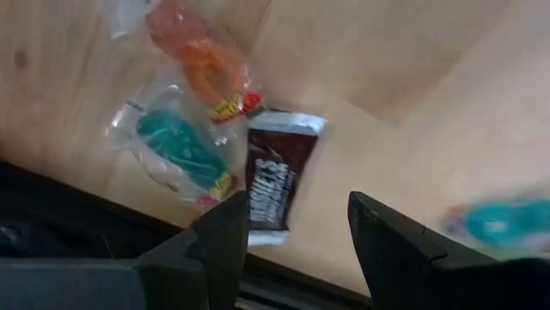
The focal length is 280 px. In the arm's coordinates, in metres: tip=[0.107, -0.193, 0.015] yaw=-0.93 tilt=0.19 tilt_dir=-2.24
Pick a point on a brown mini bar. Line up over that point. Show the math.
Brown mini bar: at (273, 180)
Going straight down, the gripper lands at: (295, 170)
Error right in the picture ≈ -0.010 m
Error up in the picture ≈ -0.005 m
Picture right, in the arm's axes = (cos(yaw), sin(yaw)) = (cos(-0.93), sin(-0.93)) = (0.598, -0.802)
Picture up, in the arm's axes = (-sin(yaw), cos(yaw)) = (0.802, 0.598)
Move = error right × picture right + error up × picture up = -0.010 × (0.598, -0.802) + (-0.005) × (0.802, 0.598) = (-0.010, 0.005) m
New position = tip + move = (0.107, -0.193) + (-0.010, 0.005) = (0.097, -0.188) m
Length of the move = √((-0.010)² + 0.005²) = 0.011 m
Already lined up (within 0.02 m)? 0.011 < 0.02, so yes
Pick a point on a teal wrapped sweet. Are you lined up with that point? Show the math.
Teal wrapped sweet: at (176, 149)
Going straight down, the gripper lands at: (295, 170)
Error right in the picture ≈ -0.051 m
Error up in the picture ≈ 0.015 m
Picture right, in the arm's axes = (cos(yaw), sin(yaw)) = (cos(-0.93), sin(-0.93)) = (0.598, -0.802)
Picture up, in the arm's axes = (-sin(yaw), cos(yaw)) = (0.802, 0.598)
Move = error right × picture right + error up × picture up = -0.051 × (0.598, -0.802) + 0.015 × (0.802, 0.598) = (-0.018, 0.050) m
New position = tip + move = (0.107, -0.193) + (-0.018, 0.050) = (0.089, -0.143) m
Length of the move = √((-0.018)² + 0.050²) = 0.053 m
Lined up (within 0.02 m)? 0.053 ≥ 0.02, so no
